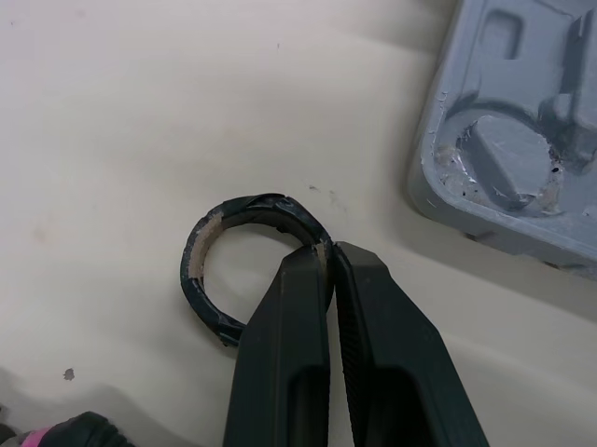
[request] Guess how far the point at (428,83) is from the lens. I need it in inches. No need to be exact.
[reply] 5 inches.
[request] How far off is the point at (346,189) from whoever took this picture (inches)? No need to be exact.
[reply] 5 inches.
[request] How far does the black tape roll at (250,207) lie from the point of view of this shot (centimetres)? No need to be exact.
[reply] 10 centimetres.
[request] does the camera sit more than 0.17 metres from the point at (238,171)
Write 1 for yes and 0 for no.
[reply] 0
